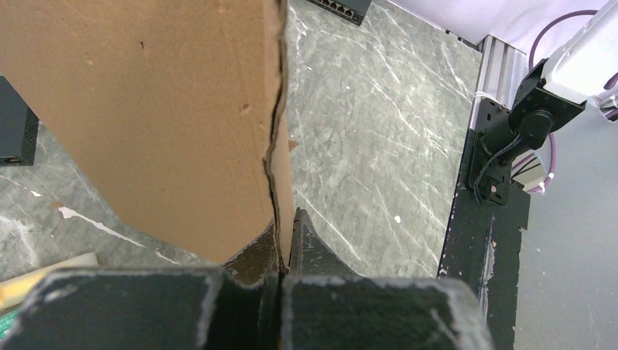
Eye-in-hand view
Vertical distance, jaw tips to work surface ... 0.226 m
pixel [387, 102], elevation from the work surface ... 0.000 m
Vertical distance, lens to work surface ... 0.366 m
